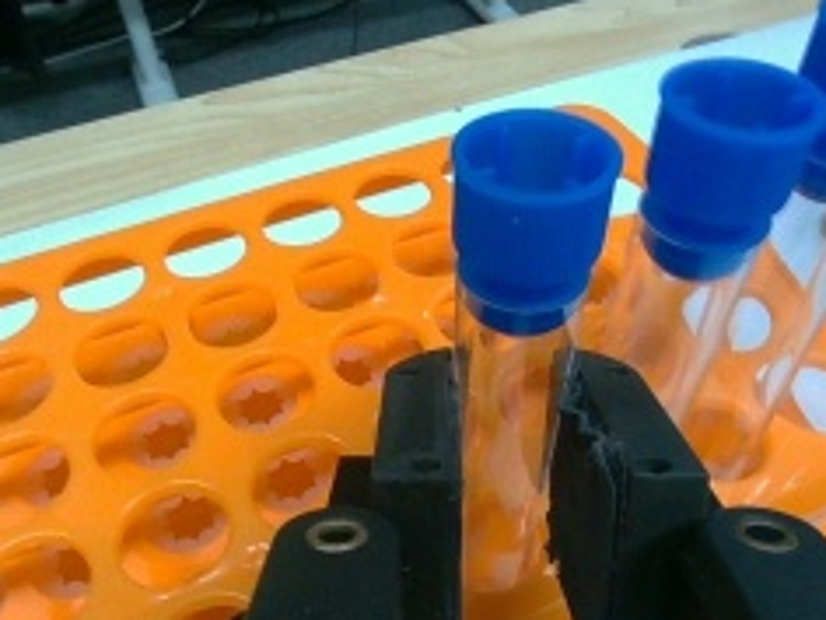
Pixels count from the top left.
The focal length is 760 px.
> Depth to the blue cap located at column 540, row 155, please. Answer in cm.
6.6 cm
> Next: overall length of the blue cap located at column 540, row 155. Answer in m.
0.019 m
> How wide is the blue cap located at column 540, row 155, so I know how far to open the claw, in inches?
0.5 in
